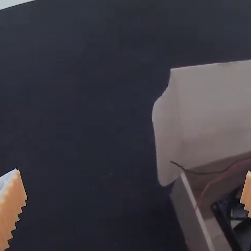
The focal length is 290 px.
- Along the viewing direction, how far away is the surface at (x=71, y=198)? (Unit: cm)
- 42.3 centimeters
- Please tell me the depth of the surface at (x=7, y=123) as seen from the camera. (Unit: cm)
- 50.5 centimeters
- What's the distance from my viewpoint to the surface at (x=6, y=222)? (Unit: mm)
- 106 millimeters
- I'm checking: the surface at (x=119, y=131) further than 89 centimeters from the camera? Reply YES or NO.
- NO
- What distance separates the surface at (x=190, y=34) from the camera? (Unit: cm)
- 67.8 centimeters
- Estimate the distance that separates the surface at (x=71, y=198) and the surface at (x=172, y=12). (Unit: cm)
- 57.0 centimeters
